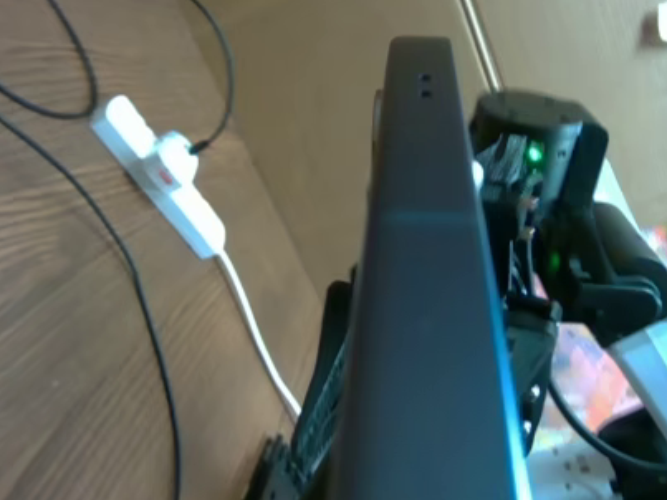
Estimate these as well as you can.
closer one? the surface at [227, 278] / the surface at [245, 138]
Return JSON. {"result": "surface at [227, 278]"}
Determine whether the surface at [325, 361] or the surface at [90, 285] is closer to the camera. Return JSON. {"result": "surface at [325, 361]"}
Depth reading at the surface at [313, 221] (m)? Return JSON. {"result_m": 0.995}
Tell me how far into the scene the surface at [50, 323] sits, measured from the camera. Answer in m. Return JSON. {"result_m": 0.430}
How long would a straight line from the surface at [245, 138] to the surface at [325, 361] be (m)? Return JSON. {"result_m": 0.790}
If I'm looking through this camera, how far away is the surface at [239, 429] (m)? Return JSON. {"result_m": 0.613}
